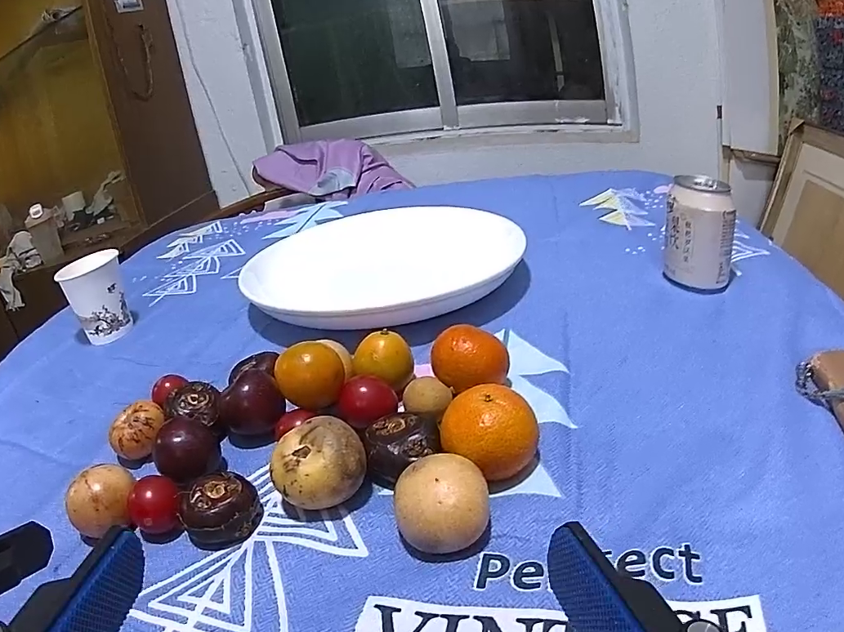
Query: Suppose a depth sensor's output is colored so far things are bright and near things are dark. Which of the tan fruit at (441, 495) or the paper cup shows up darker?
Result: the tan fruit
Query: To keep a tool well away from the paper cup, on which side of the tan fruit at (441, 495) should it wait, left or right in the image?
Result: right
Query: Sliding the tan fruit at (441, 495) toward the paper cup? Push it right or left, as the camera sees it?
Result: left
Query: Dragging both straight at the camera, does the tan fruit at (441, 495) reach it after the paper cup?
Result: no
